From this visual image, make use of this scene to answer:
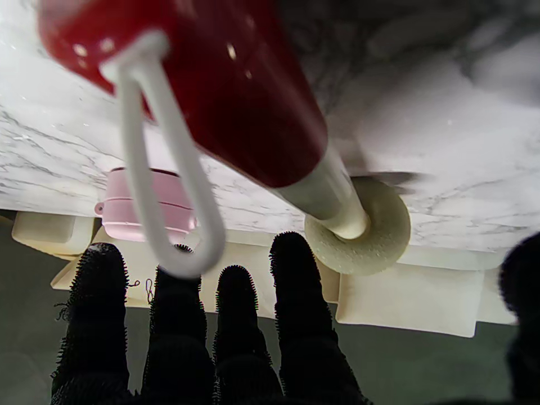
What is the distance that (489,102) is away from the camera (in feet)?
0.350

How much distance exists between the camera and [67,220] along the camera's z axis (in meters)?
0.533

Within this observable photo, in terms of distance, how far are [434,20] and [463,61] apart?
0.064 feet

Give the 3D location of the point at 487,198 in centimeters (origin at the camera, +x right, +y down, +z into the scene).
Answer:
(14.8, -0.3, 22.3)

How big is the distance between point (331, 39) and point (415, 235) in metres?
0.412

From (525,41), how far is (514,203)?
0.631 ft

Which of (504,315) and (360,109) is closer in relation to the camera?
(360,109)

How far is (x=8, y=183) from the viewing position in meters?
0.284

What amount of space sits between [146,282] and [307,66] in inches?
22.71

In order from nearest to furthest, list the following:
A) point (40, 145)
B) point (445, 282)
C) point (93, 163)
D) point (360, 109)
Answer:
point (360, 109), point (40, 145), point (93, 163), point (445, 282)

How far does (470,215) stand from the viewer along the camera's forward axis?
0.943ft

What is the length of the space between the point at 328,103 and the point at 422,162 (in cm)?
7.9

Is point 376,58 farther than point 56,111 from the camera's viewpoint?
No

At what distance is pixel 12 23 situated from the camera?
76mm

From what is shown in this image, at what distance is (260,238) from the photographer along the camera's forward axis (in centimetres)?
64.0

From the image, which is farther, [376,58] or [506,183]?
[506,183]

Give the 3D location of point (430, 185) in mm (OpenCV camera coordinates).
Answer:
(100, -10, 204)

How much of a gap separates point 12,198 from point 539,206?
0.548 m

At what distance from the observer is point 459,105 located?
0.360ft

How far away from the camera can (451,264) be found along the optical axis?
70.5 centimetres

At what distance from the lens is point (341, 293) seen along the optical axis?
675 millimetres

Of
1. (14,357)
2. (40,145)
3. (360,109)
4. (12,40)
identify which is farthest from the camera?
(14,357)

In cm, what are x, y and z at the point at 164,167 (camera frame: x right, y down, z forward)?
(-7.0, -2.3, 19.7)
